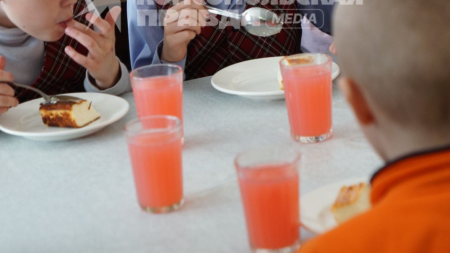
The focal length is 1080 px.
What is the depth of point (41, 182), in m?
1.409
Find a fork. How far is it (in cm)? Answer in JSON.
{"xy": [41, 93], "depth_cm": 160.0}
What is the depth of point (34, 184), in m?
1.407
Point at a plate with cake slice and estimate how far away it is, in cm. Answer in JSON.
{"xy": [63, 117], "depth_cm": 151.9}
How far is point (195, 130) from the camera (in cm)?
152.1
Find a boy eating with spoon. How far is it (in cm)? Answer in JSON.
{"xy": [26, 1], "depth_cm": 166.1}
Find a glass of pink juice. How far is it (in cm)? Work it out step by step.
Position in the image: (156, 161)
Opposite edges: (151, 115), (162, 212)
Apparent span = sqrt((162 - 151)^2 + (212 - 115)^2) = 98 px
Physical span: about 11.9 cm
Distance = focal length * physical span / apparent span = 1080 * 11.9 / 98 = 131.1 cm
